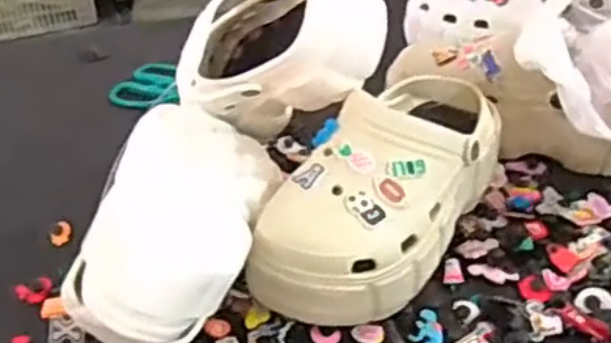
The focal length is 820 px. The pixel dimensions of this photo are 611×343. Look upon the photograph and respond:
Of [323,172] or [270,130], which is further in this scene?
[270,130]

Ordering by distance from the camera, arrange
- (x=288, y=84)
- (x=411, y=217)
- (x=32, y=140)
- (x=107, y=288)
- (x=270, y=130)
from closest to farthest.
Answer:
(x=107, y=288), (x=411, y=217), (x=288, y=84), (x=270, y=130), (x=32, y=140)

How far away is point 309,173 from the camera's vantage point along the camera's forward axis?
1.965 ft

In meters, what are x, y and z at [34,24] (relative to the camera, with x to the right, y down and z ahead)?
(-0.891, -0.484, 2.686)

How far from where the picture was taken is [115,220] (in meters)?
0.552

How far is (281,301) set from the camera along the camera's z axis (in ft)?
1.930

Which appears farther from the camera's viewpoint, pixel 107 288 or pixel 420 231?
pixel 420 231

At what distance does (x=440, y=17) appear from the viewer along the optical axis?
0.877m

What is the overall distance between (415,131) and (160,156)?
0.636 ft

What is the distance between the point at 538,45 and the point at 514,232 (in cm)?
15.8

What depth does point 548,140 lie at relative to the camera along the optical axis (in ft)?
2.497

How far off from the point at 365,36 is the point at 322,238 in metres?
0.167

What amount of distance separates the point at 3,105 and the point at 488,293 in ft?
1.944

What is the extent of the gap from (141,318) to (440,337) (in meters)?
0.218

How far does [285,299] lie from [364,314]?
5.7cm

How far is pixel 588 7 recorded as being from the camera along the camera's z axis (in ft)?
2.824

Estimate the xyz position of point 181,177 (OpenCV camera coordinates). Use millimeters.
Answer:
(-91, 4, 603)

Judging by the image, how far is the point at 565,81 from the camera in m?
0.674

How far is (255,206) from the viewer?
2.023 ft

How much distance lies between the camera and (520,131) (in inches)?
30.41

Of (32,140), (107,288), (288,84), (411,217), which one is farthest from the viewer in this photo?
(32,140)

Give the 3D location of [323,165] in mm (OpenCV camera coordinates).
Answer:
(13, -4, 601)

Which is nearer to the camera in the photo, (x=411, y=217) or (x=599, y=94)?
(x=411, y=217)
